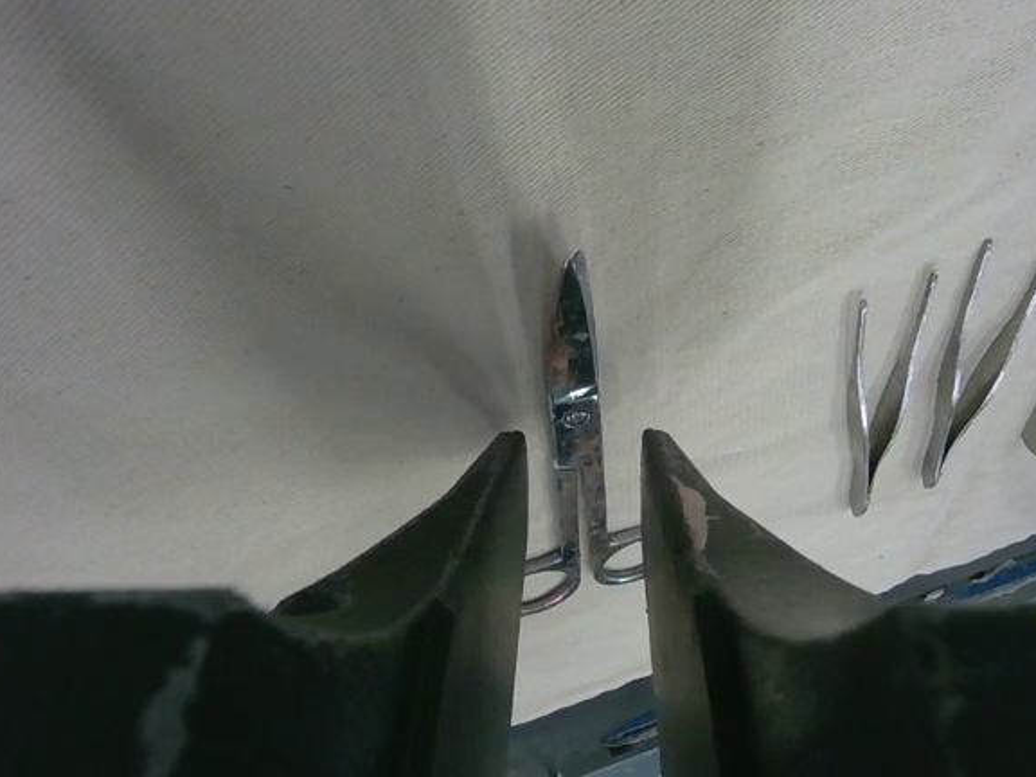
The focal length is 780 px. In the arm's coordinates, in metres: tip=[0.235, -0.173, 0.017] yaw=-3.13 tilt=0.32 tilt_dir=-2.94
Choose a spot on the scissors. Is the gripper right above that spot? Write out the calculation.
Scissors: pixel (571, 340)
Going straight down, the gripper lands at: (572, 421)
Error right in the image: about 0.000 m
Error up in the image: about 0.024 m
Image right, in the arm's axes = (cos(yaw), sin(yaw)) = (cos(-3.13), sin(-3.13)) = (-1.000, -0.012)
Image up, in the arm's axes = (-sin(yaw), cos(yaw)) = (0.012, -1.000)
Move = error right * image right + error up * image up = 0.000 * (-1.000, -0.012) + 0.024 * (0.012, -1.000) = (0.000, -0.024) m
New position = tip + move = (0.235, -0.173) + (0.000, -0.024) = (0.235, -0.197) m
Length of the move = sqrt(0.000^2 + (-0.024)^2) = 0.024 m
Lined up (within 0.02 m)? 0.024 >= 0.02, so no
